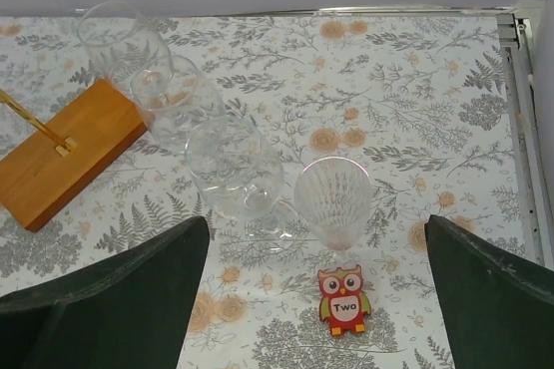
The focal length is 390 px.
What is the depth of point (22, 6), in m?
0.700
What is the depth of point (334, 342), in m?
0.419
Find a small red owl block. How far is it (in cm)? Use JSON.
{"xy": [344, 305], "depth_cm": 41.5}
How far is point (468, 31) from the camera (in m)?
0.591
